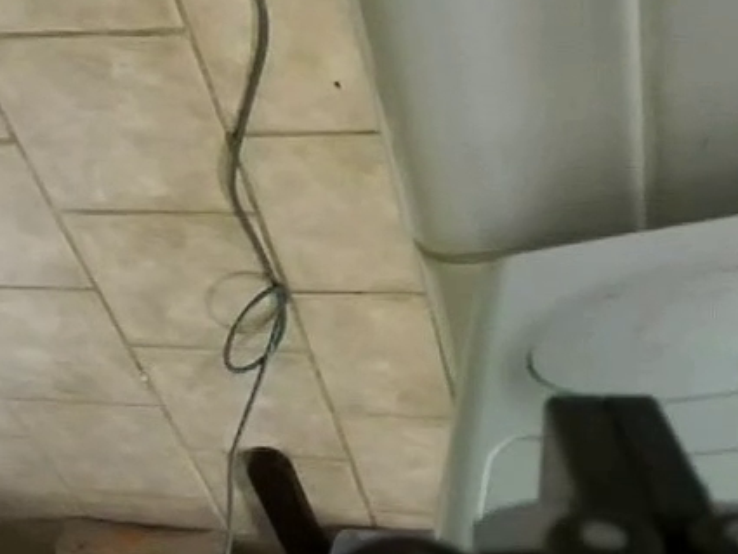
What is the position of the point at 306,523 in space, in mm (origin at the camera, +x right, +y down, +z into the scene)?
(-120, 474, 2417)

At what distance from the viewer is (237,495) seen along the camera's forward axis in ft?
7.917

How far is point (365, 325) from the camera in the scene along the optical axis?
6.296 feet

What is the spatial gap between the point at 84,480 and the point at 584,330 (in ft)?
7.892

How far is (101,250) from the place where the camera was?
75.46 inches

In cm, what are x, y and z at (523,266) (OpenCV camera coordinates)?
(3.1, -0.2, 25.3)

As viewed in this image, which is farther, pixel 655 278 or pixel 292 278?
pixel 292 278

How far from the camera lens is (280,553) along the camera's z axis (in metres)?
2.503

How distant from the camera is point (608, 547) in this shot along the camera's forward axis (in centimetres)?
12.4

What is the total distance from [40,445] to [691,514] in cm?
242.1

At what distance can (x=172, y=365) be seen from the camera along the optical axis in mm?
2122

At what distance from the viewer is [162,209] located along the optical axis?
1813 mm

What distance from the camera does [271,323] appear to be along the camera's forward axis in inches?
77.63

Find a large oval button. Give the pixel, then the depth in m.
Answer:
(728,327), 0.215 m

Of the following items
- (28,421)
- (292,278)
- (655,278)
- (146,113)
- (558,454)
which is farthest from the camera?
(28,421)

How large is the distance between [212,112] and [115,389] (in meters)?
0.751

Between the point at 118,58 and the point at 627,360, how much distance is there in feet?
4.783

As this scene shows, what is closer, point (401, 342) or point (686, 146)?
point (686, 146)
